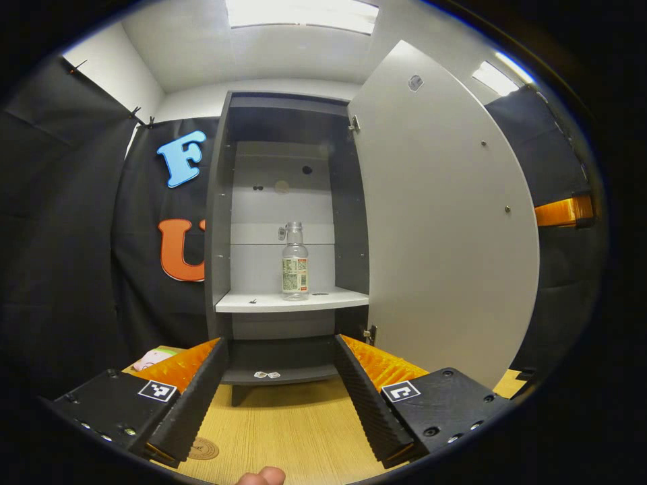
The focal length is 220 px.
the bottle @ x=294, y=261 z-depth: 49 centimetres
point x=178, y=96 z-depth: 113 centimetres
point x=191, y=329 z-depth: 72 centimetres
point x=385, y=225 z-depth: 44 centimetres
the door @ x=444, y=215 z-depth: 29 centimetres
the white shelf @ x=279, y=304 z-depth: 42 centimetres
